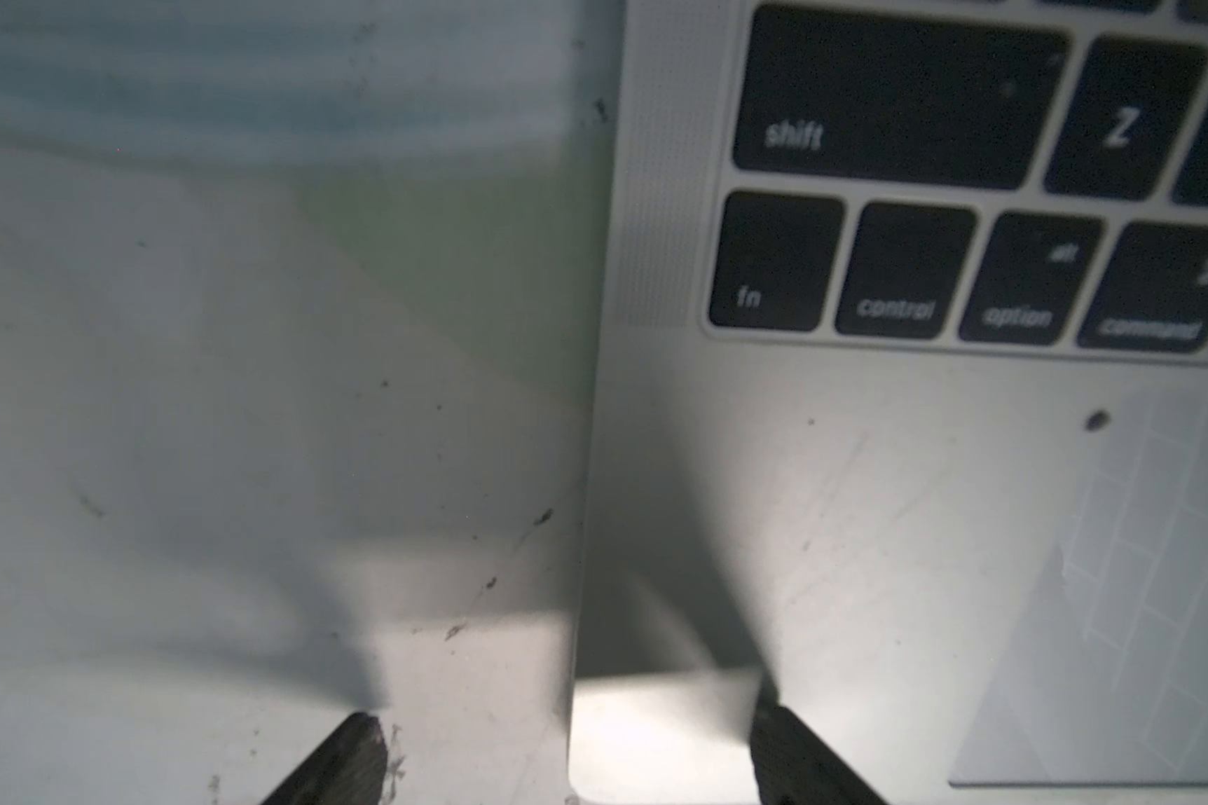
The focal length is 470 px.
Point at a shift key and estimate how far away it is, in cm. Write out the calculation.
Location: (886, 103)
Opposite edges: (743, 85), (1045, 112)
Apparent span = sqrt((1045 - 743)^2 + (112 - 85)^2) = 303 px
Actual span ≈ 3.9 cm
Depth = focal length * actual span / apparent span = 470 * 3.9 / 303 = 6.0 cm
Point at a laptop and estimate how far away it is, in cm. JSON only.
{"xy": [820, 508], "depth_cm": 8.0}
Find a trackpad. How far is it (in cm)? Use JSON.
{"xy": [1113, 620], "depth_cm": 9.1}
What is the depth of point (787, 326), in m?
0.069
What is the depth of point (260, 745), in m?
0.103
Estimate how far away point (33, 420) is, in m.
0.076
